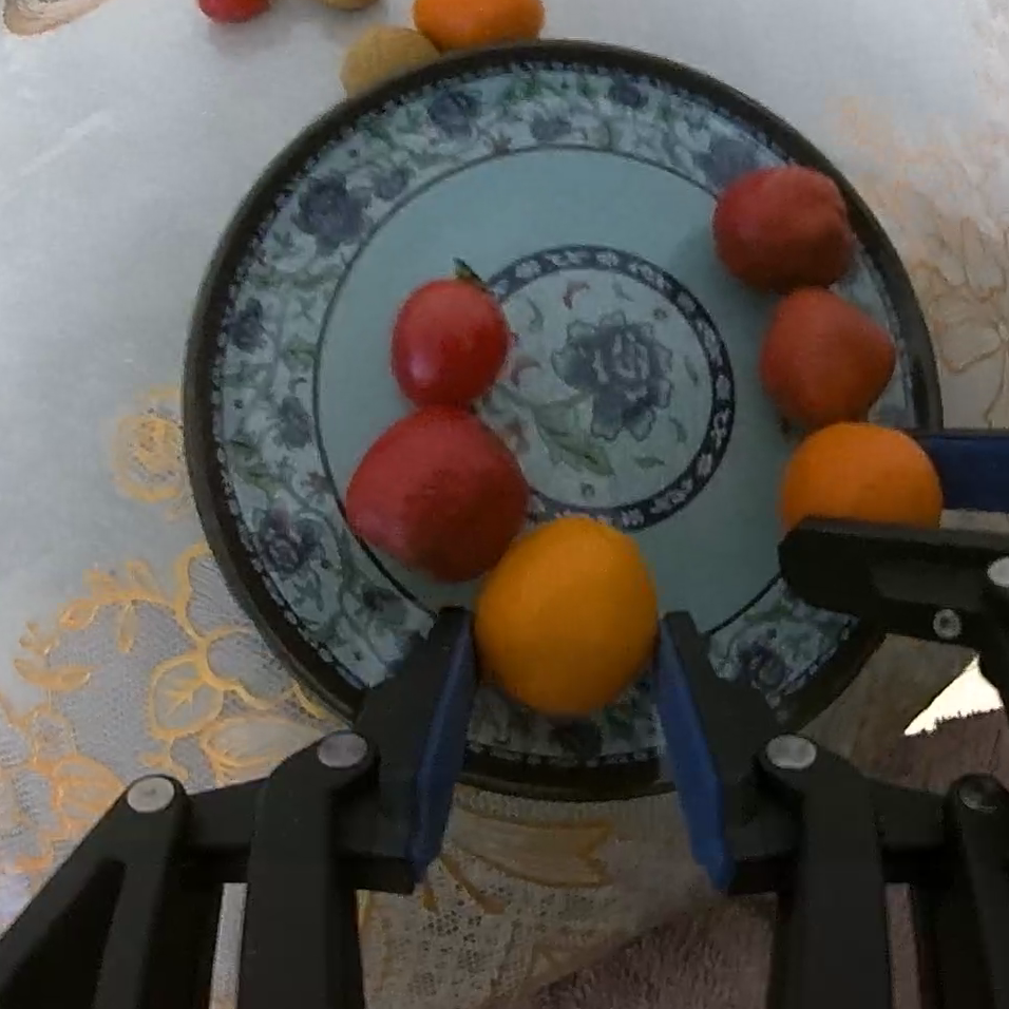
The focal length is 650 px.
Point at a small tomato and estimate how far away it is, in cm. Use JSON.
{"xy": [449, 340], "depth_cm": 12.0}
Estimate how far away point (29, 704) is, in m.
0.113
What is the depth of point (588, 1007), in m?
0.130
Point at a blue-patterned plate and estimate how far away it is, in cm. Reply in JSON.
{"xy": [482, 122], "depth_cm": 14.3}
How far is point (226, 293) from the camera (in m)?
0.118
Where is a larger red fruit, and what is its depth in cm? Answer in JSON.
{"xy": [437, 494], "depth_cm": 10.9}
